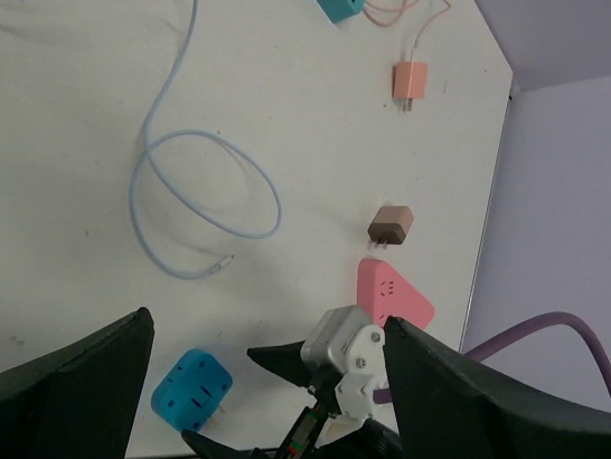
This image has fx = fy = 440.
Q: Would moving the pink socket block located at [384, 293] a bit to the left, as the camera sees it, bring it sideways closer to the blue plug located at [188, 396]?
A: yes
Q: Horizontally in the camera view, the space between the blue plug and the pink socket block located at [384, 293] lies on which side of the blue plug, left or right?
A: right
Q: If a robot cleared objects in order of distance from the camera, farthest first, would the blue plug be cleared before the pink socket block located at [384, 293]?
A: no
Q: If this photo were rotated 180 degrees, which would then sit nearer the top edge, the blue plug or the pink socket block located at [384, 293]?
A: the blue plug
Q: Suppose a leash fixed at the camera lets a toy go as far as the blue plug at most. Could the toy get to the pink socket block located at [384, 293]?
A: no
